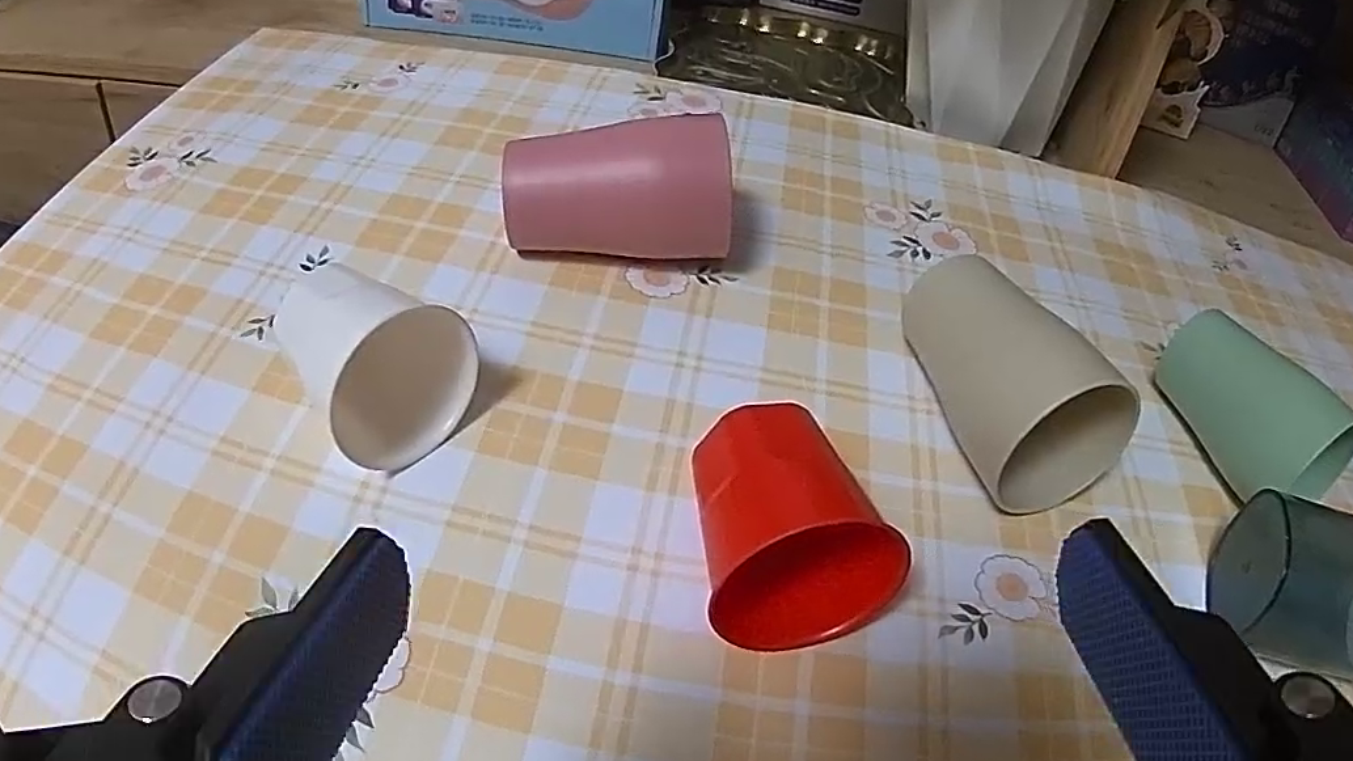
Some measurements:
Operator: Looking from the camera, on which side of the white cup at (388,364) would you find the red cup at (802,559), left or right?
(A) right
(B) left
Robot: (A) right
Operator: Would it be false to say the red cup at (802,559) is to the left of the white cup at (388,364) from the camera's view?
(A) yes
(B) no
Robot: (A) yes
